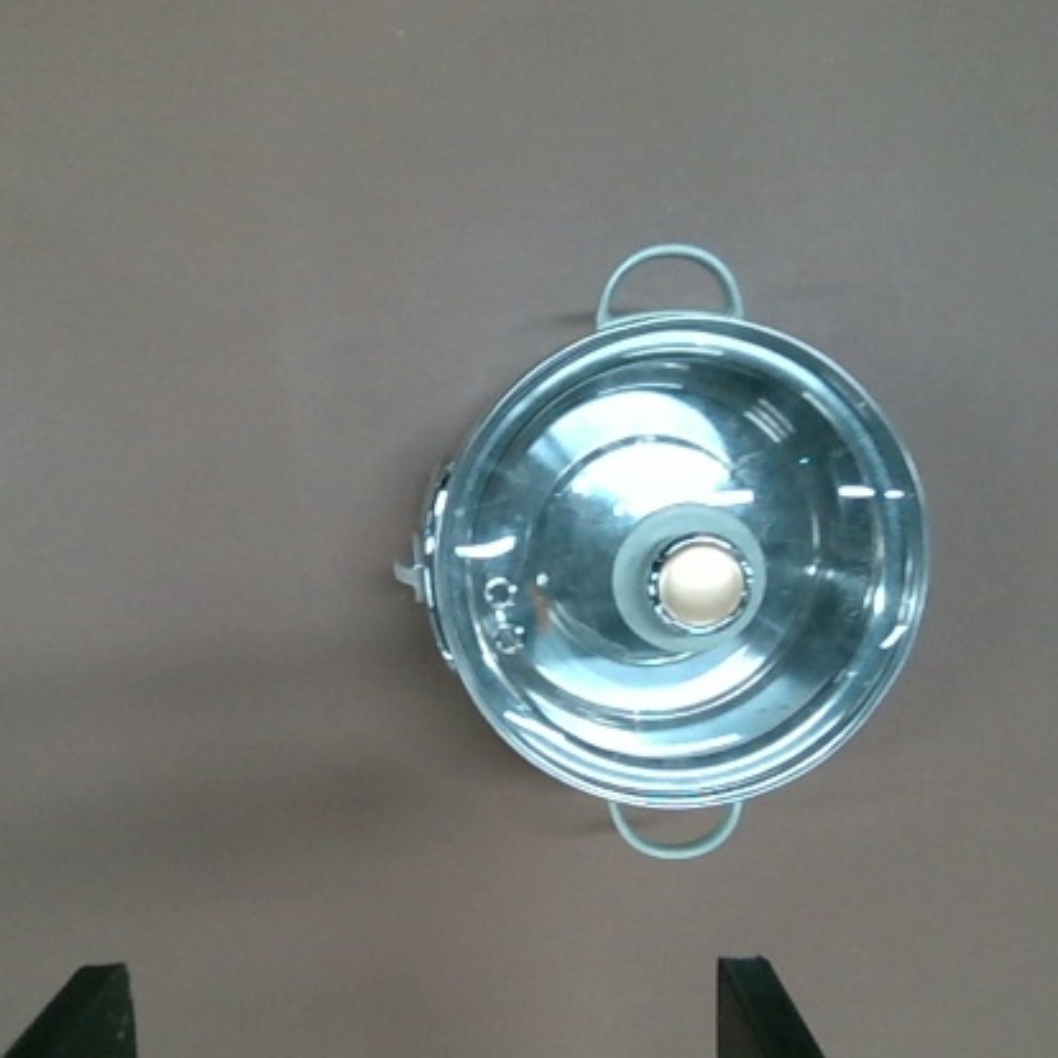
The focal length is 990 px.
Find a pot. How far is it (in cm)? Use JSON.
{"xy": [670, 563], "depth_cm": 43.4}
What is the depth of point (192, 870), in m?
0.644
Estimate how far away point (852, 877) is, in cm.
64.1
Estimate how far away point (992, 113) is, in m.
0.570
